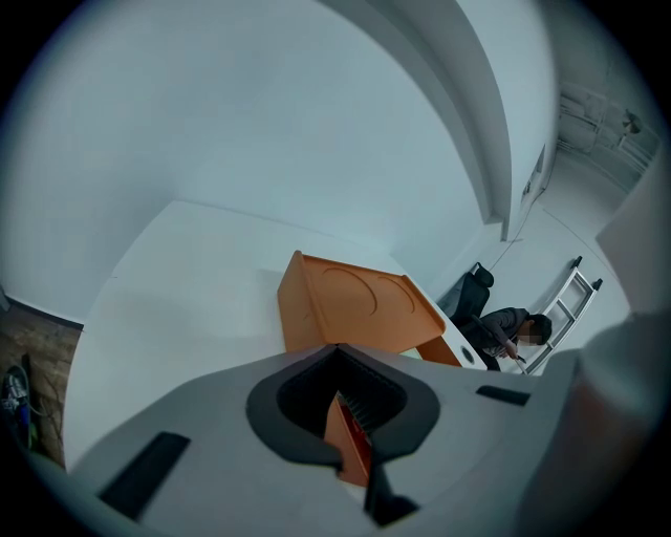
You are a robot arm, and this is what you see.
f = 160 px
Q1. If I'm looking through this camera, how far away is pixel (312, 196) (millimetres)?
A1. 420 mm

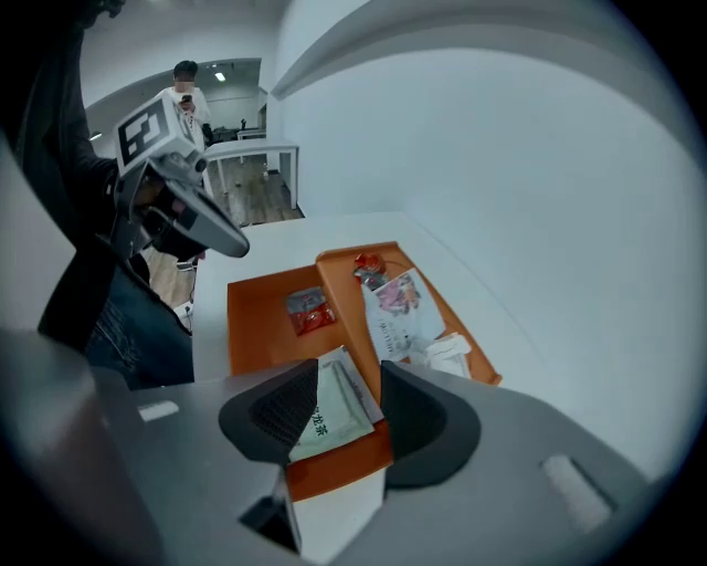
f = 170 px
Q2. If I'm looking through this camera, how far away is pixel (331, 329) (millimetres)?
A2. 226 mm

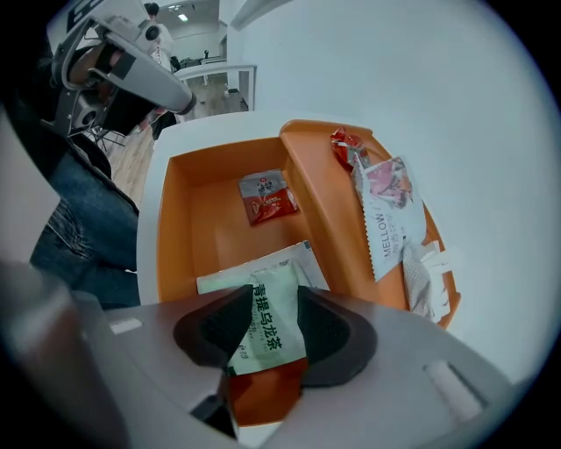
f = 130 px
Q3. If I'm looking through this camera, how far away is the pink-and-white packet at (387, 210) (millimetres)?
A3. 79 mm

